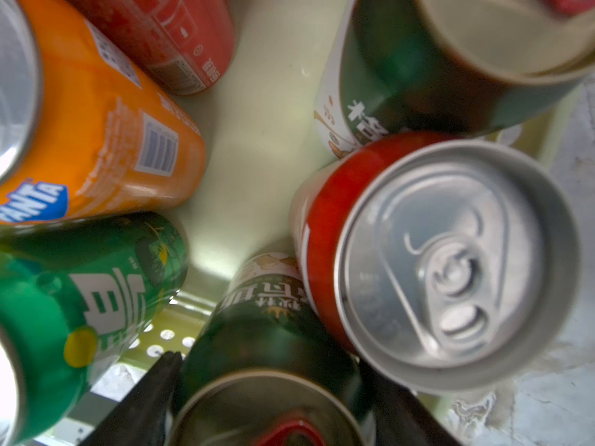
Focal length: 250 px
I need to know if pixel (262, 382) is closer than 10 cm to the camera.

yes

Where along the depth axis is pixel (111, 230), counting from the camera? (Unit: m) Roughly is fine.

0.11

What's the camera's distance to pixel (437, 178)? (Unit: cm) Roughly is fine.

6

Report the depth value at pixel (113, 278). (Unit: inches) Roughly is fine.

4

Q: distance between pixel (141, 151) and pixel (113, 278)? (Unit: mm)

47

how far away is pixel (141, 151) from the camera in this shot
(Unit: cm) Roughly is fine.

8

